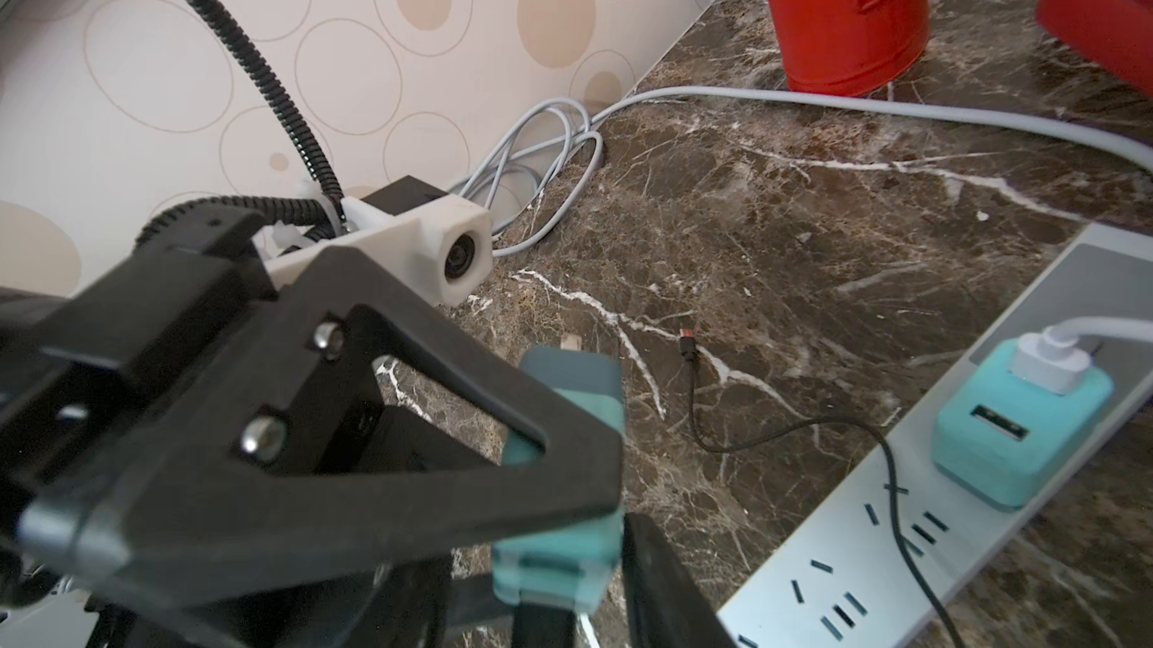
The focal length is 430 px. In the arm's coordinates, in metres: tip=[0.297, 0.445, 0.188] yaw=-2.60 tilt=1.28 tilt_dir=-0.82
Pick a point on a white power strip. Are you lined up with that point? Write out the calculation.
White power strip: at (821, 618)
Where the gripper would land if it went straight down: (537, 539)
Error right in the picture ~ 0.034 m
Error up in the picture ~ 0.000 m
Picture right, in the arm's axes = (cos(yaw), sin(yaw)) = (cos(-2.60), sin(-2.60)) = (-0.857, -0.516)
Picture up, in the arm's axes = (-sin(yaw), cos(yaw)) = (0.516, -0.857)
Move = error right * picture right + error up * picture up = 0.034 * (-0.857, -0.516) + 0.000 * (0.516, -0.857) = (-0.029, -0.018) m
New position = tip + move = (0.297, 0.445) + (-0.029, -0.018) = (0.268, 0.427) m
Distance to move = sqrt((-0.029)**2 + (-0.018)**2) = 0.034 m
Lined up (within 0.02 m)? 0.034 >= 0.02, so no
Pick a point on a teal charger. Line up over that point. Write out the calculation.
Teal charger: at (1009, 431)
Where the gripper would land if it went straight down: (537, 539)
Error right in the picture ~ 0.109 m
Error up in the picture ~ 0.035 m
Picture right, in the arm's axes = (cos(yaw), sin(yaw)) = (cos(-2.60), sin(-2.60)) = (-0.857, -0.516)
Picture up, in the arm's axes = (-sin(yaw), cos(yaw)) = (0.516, -0.857)
Move = error right * picture right + error up * picture up = 0.109 * (-0.857, -0.516) + 0.035 * (0.516, -0.857) = (-0.075, -0.086) m
New position = tip + move = (0.297, 0.445) + (-0.075, -0.086) = (0.222, 0.359) m
Distance to move = sqrt((-0.075)**2 + (-0.086)**2) = 0.114 m
Lined up before moving (within 0.02 m)? 0.114 >= 0.02, so no
